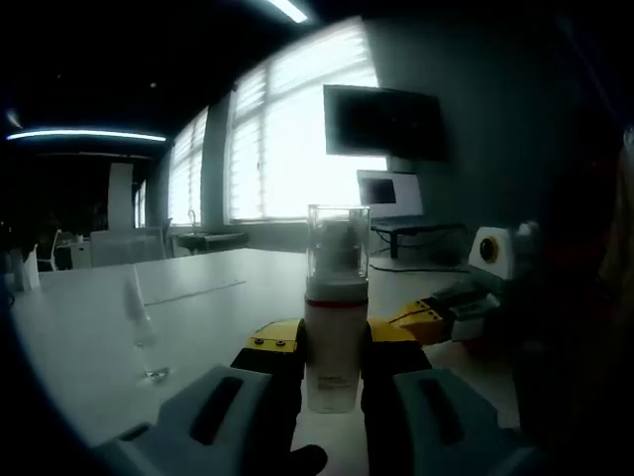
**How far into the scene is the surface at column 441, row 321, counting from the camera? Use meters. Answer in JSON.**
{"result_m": 0.140}

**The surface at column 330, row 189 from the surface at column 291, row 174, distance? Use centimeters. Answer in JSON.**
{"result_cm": 39.4}

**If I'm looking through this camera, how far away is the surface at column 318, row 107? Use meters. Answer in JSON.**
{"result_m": 1.462}

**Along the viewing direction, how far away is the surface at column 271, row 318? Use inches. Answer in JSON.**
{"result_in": 12.6}

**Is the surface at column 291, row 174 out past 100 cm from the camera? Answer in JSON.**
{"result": true}

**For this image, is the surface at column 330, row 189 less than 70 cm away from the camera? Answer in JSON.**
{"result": false}

